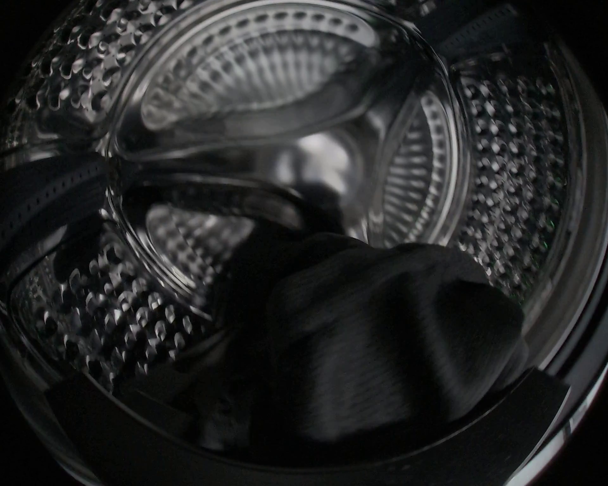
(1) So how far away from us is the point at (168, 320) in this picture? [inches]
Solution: 6.4 in.
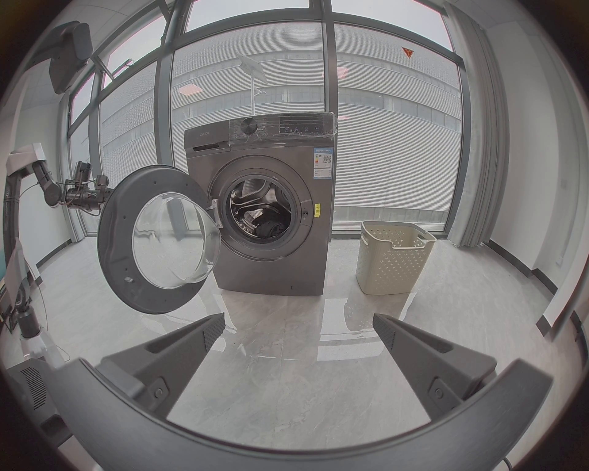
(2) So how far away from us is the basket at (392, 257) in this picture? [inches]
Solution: 26.5 in.
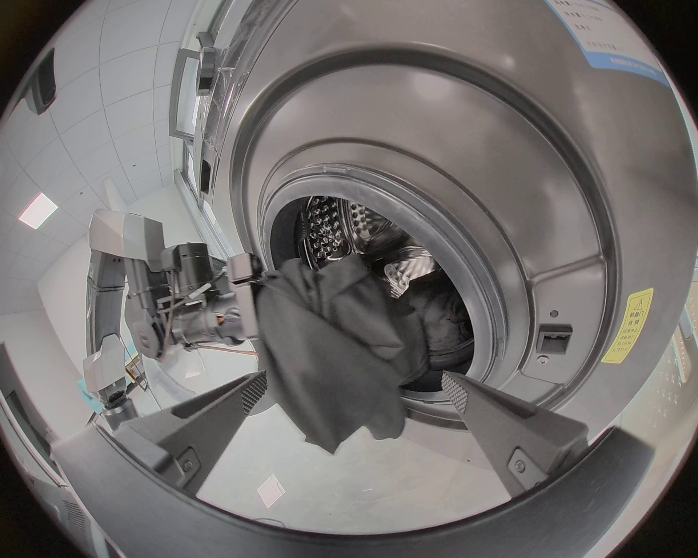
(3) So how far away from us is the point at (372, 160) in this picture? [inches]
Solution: 3.8 in.
